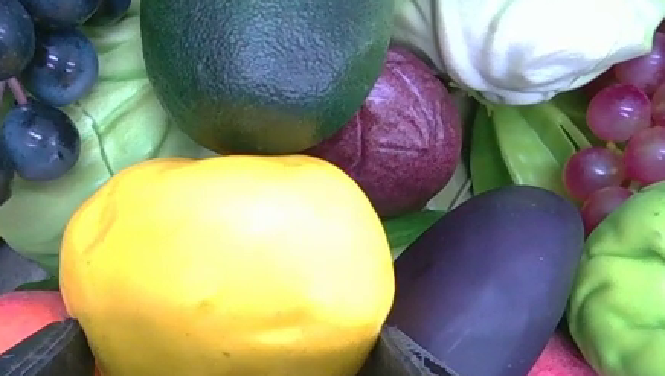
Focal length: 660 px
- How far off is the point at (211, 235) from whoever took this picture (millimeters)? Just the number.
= 118
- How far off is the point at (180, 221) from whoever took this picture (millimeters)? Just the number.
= 119
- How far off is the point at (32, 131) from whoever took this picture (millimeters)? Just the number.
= 147
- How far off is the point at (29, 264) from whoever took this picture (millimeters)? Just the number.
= 209
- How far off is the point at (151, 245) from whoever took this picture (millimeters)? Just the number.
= 118
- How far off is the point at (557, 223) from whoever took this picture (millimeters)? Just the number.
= 178
